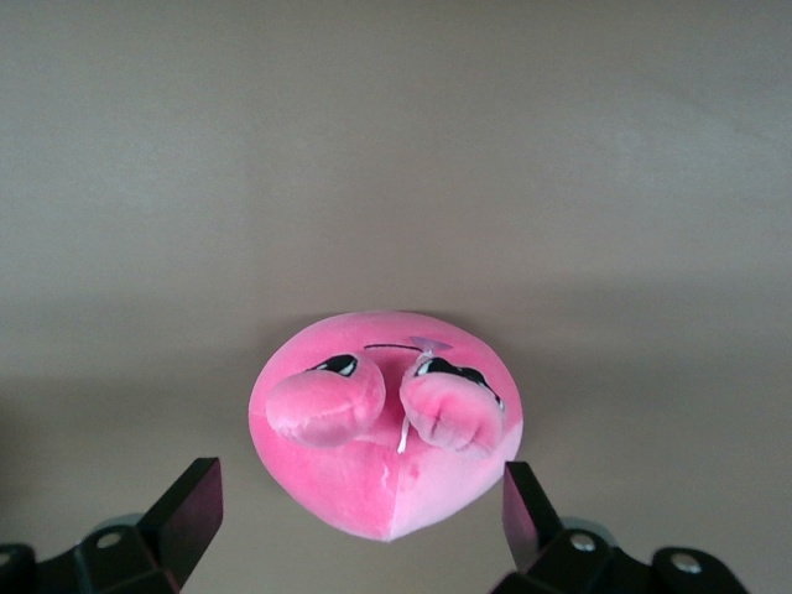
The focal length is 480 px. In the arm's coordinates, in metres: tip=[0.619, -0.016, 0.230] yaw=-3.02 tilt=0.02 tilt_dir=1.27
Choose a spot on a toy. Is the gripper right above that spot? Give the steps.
Toy: at (386, 413)
Spot straight below the gripper: (375, 411)
Offset right in the image ≈ 0.004 m
Offset up in the image ≈ -0.011 m
Image right, in the arm's axes = (cos(yaw), sin(yaw)) = (cos(-3.02), sin(-3.02)) = (-0.993, -0.121)
Image up, in the arm's axes = (-sin(yaw), cos(yaw)) = (0.121, -0.993)
Move = offset right × image right + offset up × image up = 0.004 × (-0.993, -0.121) + (-0.011) × (0.121, -0.993) = (-0.005, 0.010) m
Target = tip + move = (0.619, -0.016) + (-0.005, 0.010) = (0.614, -0.006) m
Distance to move = √((-0.005)² + 0.010²) = 0.011 m
Lined up (within 0.02 m)? 0.011 < 0.02, so yes
